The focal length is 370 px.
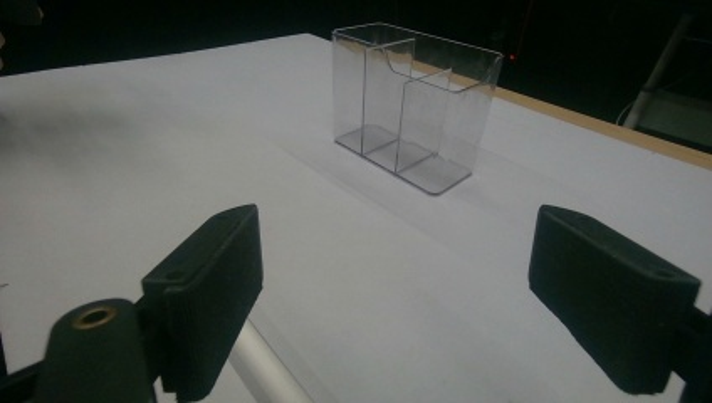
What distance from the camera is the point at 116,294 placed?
202 mm

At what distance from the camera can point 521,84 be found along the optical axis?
1.96 metres

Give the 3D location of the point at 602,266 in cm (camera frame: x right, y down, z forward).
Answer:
(4.8, 1.3, 7.1)

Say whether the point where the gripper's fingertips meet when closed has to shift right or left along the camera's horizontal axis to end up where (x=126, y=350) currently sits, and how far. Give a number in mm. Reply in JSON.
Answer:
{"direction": "left", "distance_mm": 41}

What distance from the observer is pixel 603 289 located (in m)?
0.07

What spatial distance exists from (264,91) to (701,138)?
165.0 centimetres

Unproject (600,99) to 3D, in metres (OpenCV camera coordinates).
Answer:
(1.086, -0.449, 1.607)

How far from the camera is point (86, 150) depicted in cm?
32.4

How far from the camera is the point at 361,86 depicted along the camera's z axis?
29.7 centimetres

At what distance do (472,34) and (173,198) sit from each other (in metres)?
1.67

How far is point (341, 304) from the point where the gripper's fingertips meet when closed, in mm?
105

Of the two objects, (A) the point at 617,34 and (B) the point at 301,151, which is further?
(A) the point at 617,34

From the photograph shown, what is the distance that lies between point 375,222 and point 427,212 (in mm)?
42

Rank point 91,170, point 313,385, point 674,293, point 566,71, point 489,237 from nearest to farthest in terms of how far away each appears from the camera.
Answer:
point 674,293
point 313,385
point 489,237
point 91,170
point 566,71

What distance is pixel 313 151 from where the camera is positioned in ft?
1.12

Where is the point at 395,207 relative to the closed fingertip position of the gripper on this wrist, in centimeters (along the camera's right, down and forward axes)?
(2.1, -0.2, 16.6)

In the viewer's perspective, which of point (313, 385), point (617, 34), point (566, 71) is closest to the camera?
point (313, 385)

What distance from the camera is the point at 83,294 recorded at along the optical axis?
0.661 ft

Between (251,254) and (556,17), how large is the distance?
2.09 m

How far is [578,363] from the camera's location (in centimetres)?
18.0

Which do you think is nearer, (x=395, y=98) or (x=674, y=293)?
(x=674, y=293)

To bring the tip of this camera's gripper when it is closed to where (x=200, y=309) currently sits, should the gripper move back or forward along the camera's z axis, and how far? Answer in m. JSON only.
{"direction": "back", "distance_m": 0.048}

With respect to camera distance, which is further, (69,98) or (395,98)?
(69,98)

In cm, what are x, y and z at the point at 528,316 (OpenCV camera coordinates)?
(9.6, 6.4, 20.2)

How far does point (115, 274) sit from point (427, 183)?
0.722 feet

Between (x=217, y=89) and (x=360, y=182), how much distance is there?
0.27 meters

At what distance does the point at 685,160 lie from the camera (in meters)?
0.38
